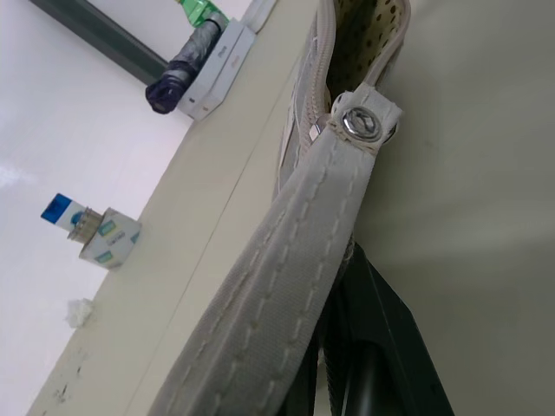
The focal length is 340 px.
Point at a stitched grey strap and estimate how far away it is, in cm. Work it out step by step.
Location: (238, 363)
Endpoints: (232, 268), (317, 317)
Span in pixels = √((317 − 232)² + (317 − 268)²) = 98 px
Physical span ≈ 1.7 cm
Depth = focal length × physical span / span in pixels = 340 × 1.7 / 98 = 5.9 cm
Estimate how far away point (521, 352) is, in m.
0.079
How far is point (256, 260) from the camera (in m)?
0.062
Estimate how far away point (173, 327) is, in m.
0.266
